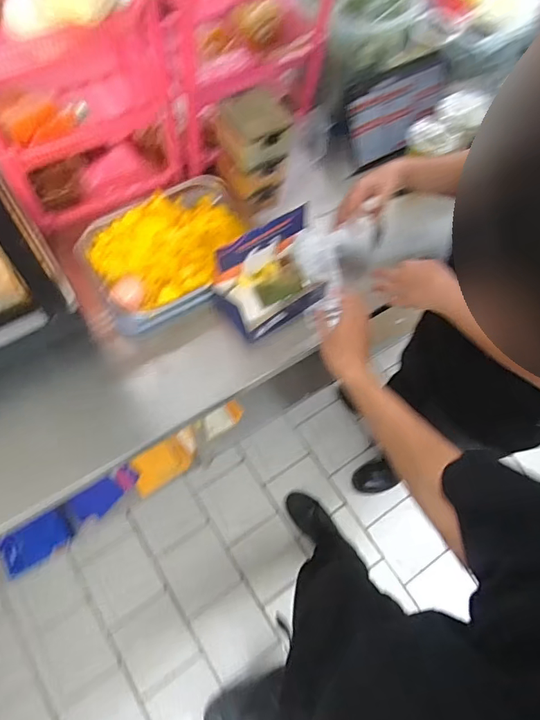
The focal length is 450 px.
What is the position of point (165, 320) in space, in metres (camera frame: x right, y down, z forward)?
(-0.180, -0.069, 0.781)

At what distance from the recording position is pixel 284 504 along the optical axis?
5.027 feet

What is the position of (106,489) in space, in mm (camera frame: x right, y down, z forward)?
(-480, 378, 1321)

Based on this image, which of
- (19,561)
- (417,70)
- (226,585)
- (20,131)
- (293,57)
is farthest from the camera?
(226,585)

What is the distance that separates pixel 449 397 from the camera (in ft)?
3.508

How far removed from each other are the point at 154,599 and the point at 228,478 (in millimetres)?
428

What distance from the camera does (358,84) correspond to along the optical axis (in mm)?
913

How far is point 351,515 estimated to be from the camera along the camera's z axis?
1.526 meters

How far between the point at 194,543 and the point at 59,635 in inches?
18.42

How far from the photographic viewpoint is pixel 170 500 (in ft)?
4.865

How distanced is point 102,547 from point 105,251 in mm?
1047

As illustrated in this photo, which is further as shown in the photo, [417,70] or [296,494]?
[296,494]

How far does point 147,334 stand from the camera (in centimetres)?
79.9

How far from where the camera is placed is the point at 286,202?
0.988 m

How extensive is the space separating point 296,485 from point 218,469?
27.6cm

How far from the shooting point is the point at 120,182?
2.956 ft

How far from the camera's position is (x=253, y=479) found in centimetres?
155.1

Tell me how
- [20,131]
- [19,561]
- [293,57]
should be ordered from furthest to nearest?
[19,561]
[293,57]
[20,131]

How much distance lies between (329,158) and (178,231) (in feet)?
1.273

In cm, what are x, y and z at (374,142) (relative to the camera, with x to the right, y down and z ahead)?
(22.2, -46.0, 95.5)

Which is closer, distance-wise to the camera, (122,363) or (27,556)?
(122,363)

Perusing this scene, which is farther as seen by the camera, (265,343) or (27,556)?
(27,556)

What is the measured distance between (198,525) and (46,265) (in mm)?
1079
